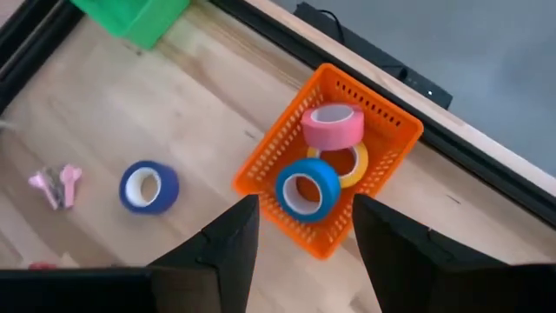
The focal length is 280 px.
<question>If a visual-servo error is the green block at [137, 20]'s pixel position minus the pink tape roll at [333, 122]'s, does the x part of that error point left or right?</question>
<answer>left</answer>
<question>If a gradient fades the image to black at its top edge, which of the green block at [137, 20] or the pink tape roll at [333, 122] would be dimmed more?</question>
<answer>the green block</answer>
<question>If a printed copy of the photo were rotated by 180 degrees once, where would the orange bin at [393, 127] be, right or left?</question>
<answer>left</answer>
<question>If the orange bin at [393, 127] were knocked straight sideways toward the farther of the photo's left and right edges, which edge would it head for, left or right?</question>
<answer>left</answer>
